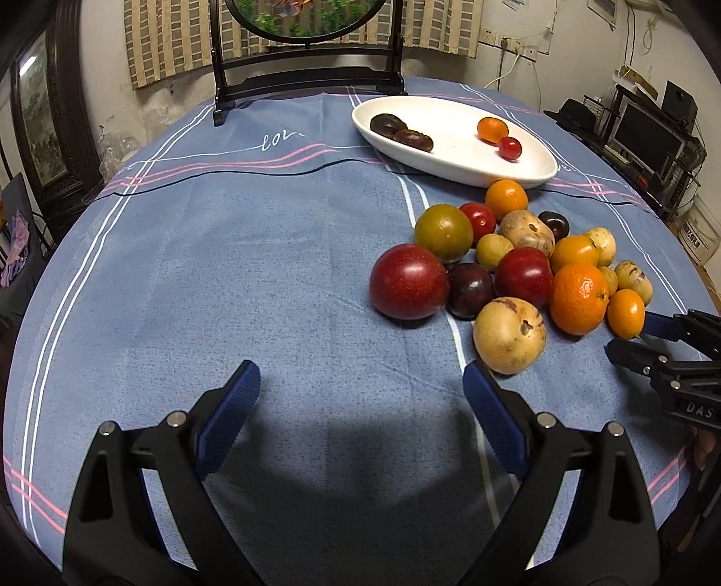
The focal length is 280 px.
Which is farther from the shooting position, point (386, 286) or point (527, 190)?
point (527, 190)

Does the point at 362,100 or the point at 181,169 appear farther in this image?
the point at 362,100

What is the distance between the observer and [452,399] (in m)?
0.123

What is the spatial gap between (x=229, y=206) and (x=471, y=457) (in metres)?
0.244

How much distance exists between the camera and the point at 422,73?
91.3 centimetres

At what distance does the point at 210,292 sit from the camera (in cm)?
15.7

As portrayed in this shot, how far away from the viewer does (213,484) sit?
8.9 centimetres

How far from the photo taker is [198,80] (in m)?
0.781

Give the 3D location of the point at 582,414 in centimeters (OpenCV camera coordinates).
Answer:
(13.0, 7.5, 10.9)

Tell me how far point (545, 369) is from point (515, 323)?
4.7cm

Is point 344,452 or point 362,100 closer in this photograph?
point 344,452

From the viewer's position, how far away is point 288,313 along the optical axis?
15.1cm

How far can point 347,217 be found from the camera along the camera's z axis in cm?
20.3

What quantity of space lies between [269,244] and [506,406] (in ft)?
0.555

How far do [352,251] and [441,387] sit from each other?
102mm

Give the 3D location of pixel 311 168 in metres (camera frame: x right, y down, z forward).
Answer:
(-0.047, -0.112, 0.245)

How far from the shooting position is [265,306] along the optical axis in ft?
0.502

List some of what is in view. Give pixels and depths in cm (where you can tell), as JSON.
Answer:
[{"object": "big red plum", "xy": [408, 281], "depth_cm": 12.8}, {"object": "monitor", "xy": [649, 130]}, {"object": "yellow melon", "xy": [509, 336], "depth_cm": 11.6}, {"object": "dark wooden stand", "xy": [306, 85], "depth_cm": 42.3}, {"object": "blue tablecloth", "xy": [270, 270], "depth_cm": 16.9}]
